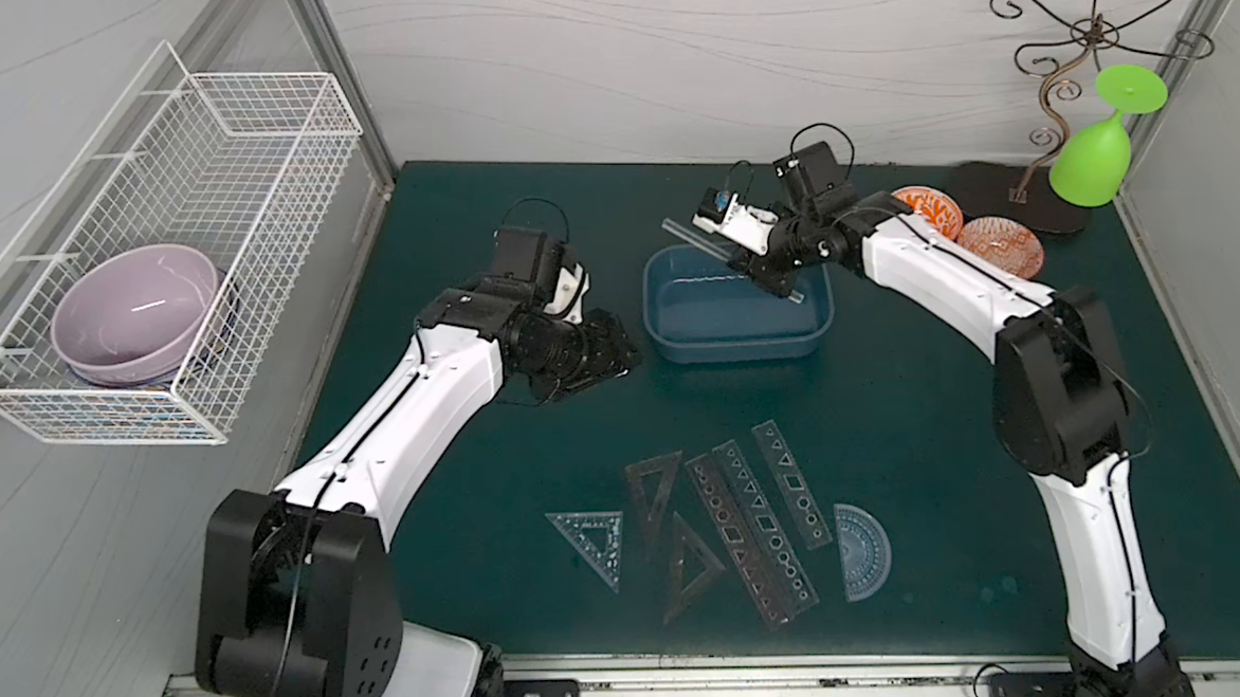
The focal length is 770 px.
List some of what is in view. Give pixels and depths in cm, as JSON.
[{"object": "clear protractor", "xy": [864, 555], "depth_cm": 85.9}, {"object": "stencil ruler large dark", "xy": [732, 496], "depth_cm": 89.8}, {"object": "green plastic goblet", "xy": [1090, 168], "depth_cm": 91.9}, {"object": "clear triangle ruler", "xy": [598, 533], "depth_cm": 87.2}, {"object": "brown metal cup stand", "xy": [1028, 198], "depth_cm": 117.1}]
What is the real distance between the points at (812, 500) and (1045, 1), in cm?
67.8
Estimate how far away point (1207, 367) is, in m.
1.071
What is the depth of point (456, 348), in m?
0.575
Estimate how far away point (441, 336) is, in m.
0.584
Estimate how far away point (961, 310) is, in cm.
64.0
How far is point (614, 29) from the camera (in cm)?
107.6
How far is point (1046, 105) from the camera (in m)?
1.036
